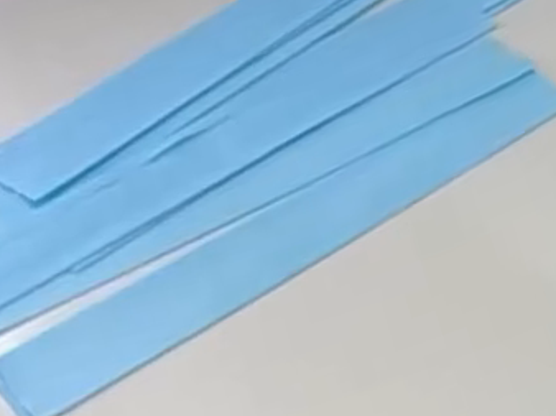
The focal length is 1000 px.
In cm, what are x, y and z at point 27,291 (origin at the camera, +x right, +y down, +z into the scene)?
(-10.7, 3.6, 43.7)

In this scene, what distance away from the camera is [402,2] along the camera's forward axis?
1.879 feet

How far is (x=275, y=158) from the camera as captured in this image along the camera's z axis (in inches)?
19.03

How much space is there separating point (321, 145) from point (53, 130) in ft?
0.438

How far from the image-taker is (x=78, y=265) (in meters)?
0.446

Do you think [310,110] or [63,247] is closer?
[63,247]

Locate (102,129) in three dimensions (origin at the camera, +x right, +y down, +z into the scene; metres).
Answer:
(-0.085, -0.038, 0.501)

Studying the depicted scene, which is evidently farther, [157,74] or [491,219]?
[157,74]

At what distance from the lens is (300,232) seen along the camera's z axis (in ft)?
1.471

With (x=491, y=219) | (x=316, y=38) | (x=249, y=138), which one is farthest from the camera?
(x=316, y=38)

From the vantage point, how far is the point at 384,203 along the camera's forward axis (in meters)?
0.459

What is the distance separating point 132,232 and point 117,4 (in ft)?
0.731

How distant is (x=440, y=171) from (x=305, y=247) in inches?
3.15

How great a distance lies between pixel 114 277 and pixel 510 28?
27.2 cm

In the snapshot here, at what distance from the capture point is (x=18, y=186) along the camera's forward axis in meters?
0.477

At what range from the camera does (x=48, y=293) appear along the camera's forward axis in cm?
43.6

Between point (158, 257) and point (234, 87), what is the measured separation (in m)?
0.114

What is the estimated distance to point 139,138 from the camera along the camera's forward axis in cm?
49.3

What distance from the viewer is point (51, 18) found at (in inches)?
24.29

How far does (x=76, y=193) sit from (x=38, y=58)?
0.175 meters

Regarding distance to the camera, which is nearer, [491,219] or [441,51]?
[491,219]

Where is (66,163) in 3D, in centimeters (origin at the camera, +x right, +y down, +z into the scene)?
(-9.9, -2.0, 48.6)

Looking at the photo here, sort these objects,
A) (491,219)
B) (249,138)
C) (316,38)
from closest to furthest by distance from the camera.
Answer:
(491,219), (249,138), (316,38)
